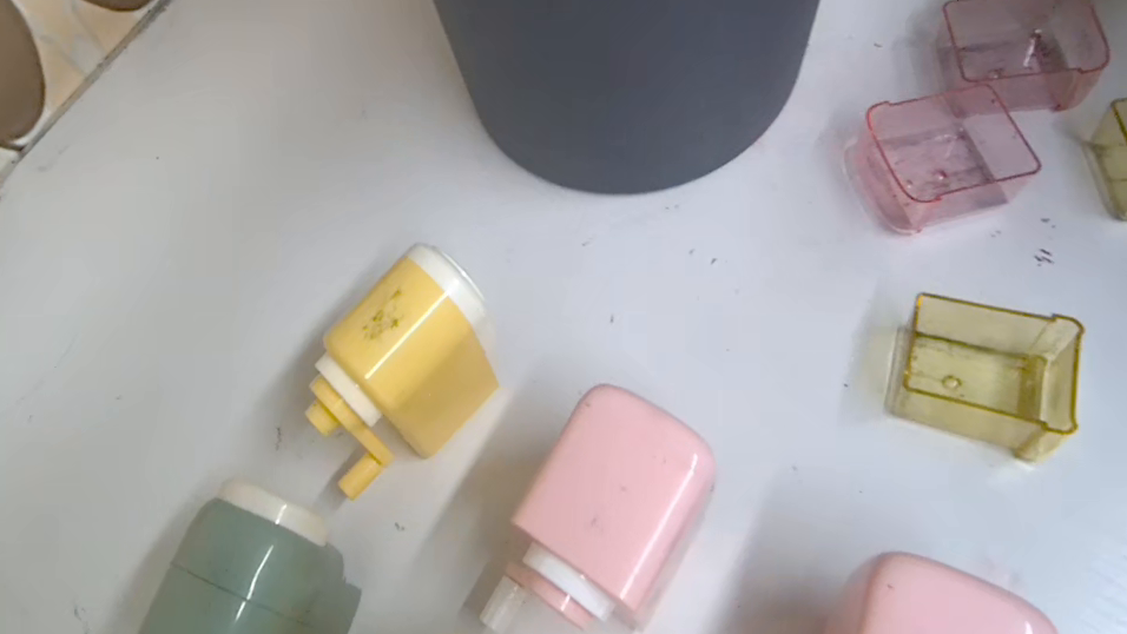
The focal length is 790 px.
Between the cream-fronted yellow pencil sharpener seen at 407,372 and the pink sharpener seen at 619,490, the one that comes first in depth is the pink sharpener.
Going straight from the pink sharpener seen at 619,490 to the green pencil sharpener seen at 250,613 covers 13.9 cm.
A gripper closing on the pink sharpener seen at 619,490 needs an opening of about 5.4 cm.
